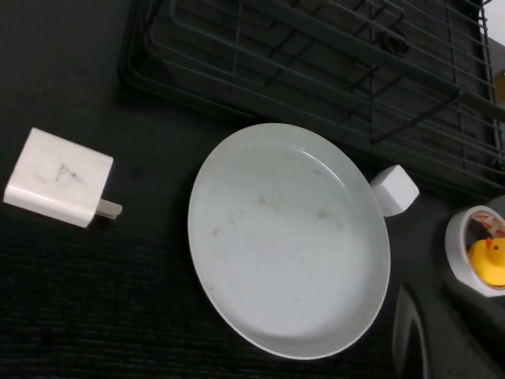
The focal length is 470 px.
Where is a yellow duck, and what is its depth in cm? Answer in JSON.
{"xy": [481, 253], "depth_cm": 48.9}
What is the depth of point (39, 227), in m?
0.327
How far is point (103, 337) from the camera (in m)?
0.322
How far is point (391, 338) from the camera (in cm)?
43.1
